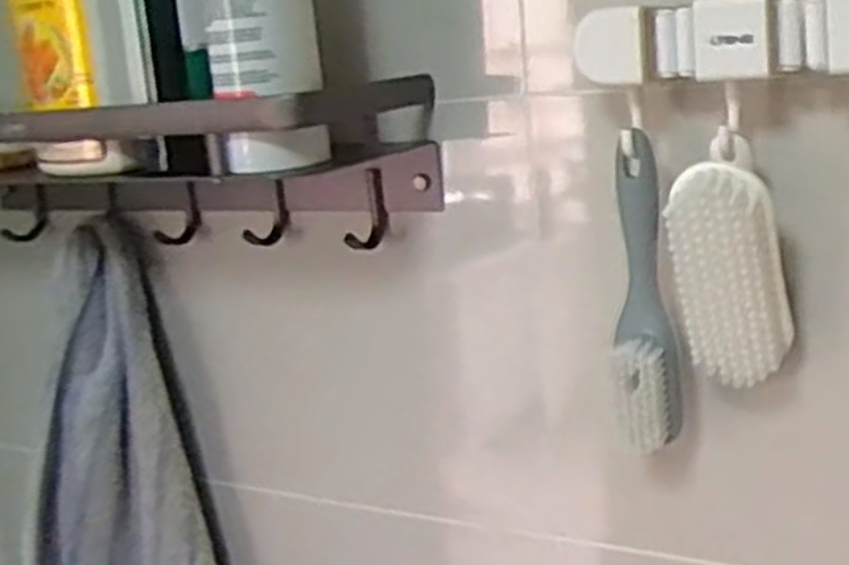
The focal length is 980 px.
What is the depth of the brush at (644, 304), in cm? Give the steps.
Edge pixels: (621, 133), (657, 450)
Physical size across the view ≈ 18.6 cm
Apparent size = √((657 - 621)² + (450 - 133)²) = 319 px
Depth = focal length × physical size / apparent size = 980 × 18.6 / 319 = 57.1 cm
